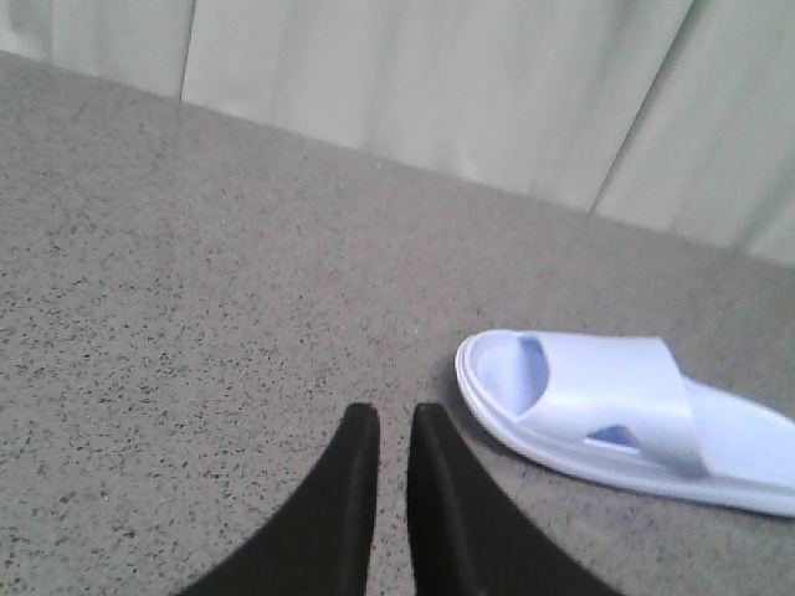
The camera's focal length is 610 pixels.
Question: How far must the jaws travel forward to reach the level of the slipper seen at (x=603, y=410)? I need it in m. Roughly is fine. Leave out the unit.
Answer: 0.18

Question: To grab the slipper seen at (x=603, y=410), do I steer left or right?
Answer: right

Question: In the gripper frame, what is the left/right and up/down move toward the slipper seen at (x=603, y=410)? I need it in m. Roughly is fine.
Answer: right: 0.11, down: 0.11

